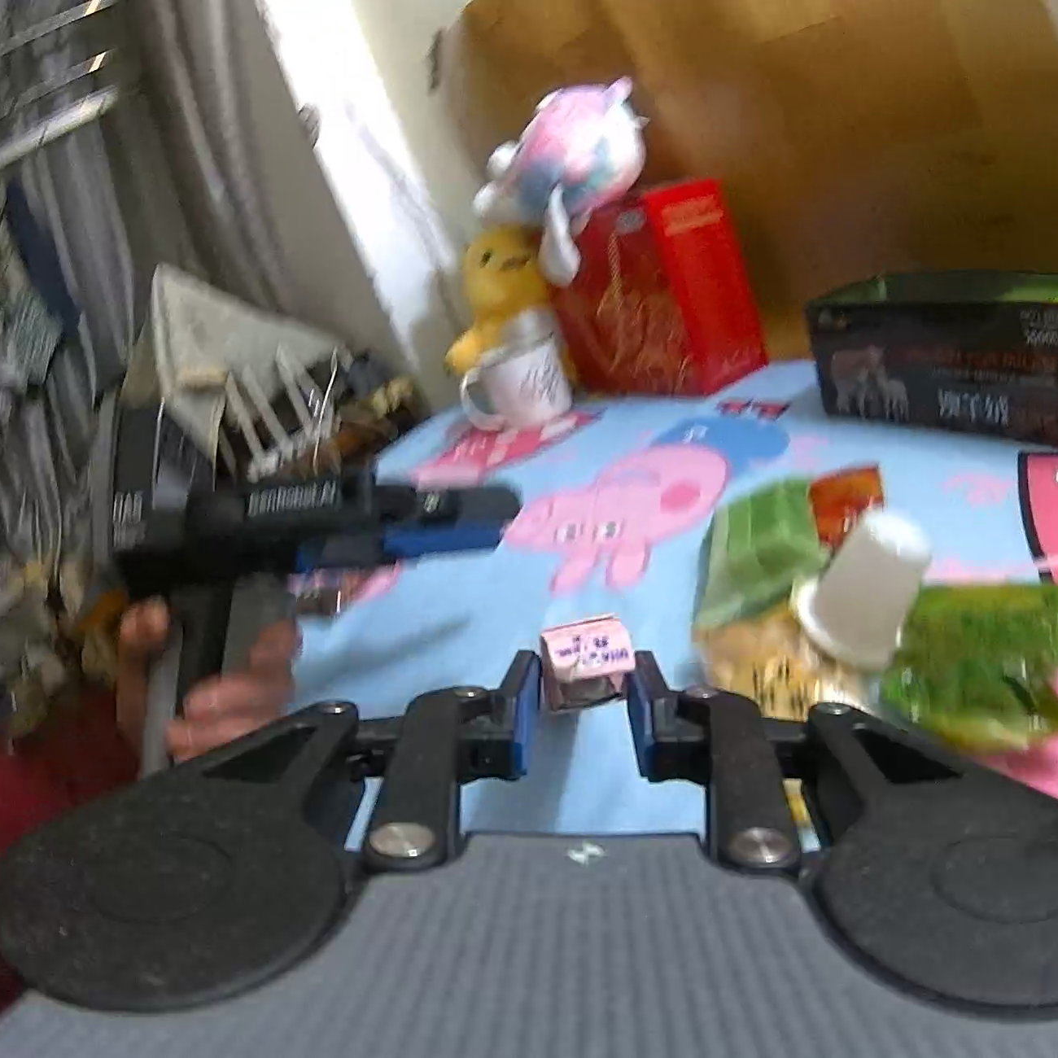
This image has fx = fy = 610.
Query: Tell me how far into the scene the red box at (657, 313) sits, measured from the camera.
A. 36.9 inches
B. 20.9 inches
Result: B.
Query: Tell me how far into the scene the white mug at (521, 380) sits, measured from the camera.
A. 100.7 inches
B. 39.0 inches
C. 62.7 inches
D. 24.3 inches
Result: D.
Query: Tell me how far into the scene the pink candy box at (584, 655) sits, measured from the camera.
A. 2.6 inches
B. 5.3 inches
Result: B.
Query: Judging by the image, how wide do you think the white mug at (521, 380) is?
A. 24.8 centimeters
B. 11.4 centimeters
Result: B.
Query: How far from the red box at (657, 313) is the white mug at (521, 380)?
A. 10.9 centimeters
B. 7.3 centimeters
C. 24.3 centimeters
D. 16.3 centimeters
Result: D.
